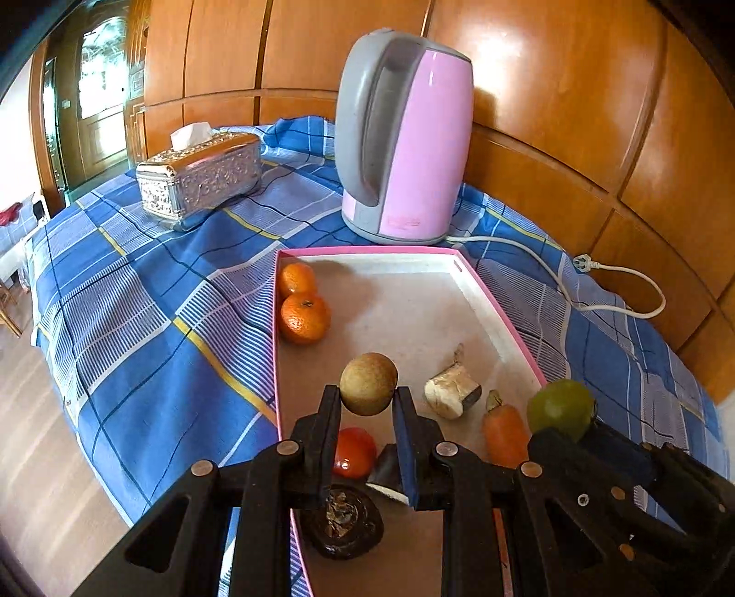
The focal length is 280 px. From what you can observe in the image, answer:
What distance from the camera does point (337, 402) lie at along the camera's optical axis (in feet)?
0.346

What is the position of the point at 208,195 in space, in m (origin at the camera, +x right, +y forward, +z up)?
(-0.208, 0.309, 0.167)

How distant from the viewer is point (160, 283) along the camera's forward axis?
0.769 ft

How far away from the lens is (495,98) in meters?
0.311

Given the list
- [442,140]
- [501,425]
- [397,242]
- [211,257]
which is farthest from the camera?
[397,242]

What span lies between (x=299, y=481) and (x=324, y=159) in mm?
588

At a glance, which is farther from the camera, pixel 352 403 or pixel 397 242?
pixel 397 242

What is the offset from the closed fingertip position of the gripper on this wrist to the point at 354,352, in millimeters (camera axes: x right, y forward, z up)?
(-7, 80, 10)

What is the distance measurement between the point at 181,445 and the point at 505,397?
23.8 cm

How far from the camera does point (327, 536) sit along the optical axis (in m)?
0.105

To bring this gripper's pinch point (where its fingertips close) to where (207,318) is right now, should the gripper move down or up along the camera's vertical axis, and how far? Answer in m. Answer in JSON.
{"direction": "up", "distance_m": 0.036}

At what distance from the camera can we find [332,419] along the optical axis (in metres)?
0.095

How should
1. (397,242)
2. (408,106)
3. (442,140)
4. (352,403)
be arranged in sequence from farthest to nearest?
(397,242) → (442,140) → (408,106) → (352,403)

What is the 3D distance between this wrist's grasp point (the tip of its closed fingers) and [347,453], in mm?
39

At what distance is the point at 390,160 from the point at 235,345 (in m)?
0.220

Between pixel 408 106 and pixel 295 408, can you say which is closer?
pixel 295 408

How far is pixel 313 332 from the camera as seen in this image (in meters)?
0.193

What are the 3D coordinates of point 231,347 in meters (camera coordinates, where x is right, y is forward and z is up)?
(-0.100, 0.195, -0.021)

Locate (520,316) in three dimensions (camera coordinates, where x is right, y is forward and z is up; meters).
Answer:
(0.168, 0.271, 0.004)

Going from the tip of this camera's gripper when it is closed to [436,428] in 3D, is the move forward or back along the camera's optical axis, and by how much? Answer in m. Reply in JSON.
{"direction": "back", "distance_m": 0.041}

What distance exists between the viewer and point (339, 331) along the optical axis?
22.3 centimetres

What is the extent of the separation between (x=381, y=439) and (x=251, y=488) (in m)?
0.121

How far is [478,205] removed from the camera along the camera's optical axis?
421 mm

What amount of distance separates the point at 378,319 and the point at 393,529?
0.162 meters

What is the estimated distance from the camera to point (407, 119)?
21.4cm

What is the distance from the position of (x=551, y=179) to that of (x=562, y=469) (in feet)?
1.523

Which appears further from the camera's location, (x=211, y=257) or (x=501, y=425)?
(x=211, y=257)
